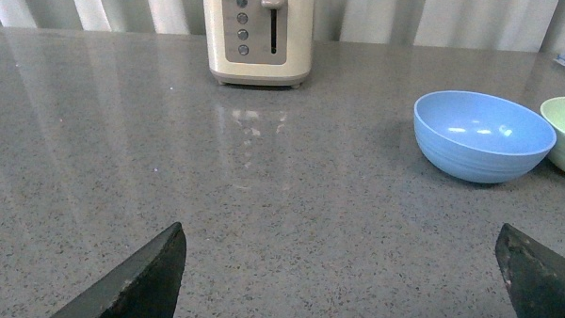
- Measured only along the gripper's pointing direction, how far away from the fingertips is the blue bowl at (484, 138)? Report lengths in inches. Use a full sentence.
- To be level with the blue bowl at (484, 138), the gripper must still advance 11.7 inches.
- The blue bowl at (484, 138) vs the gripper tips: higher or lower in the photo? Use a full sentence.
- In the photo, the blue bowl at (484, 138) appears higher than the gripper tips.
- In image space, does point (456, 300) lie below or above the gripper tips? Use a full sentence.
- In the photo, point (456, 300) is below the gripper tips.
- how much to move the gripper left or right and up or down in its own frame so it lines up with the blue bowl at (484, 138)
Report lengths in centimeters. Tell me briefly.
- Shift 19.7 centimeters to the right and 12.2 centimeters down.
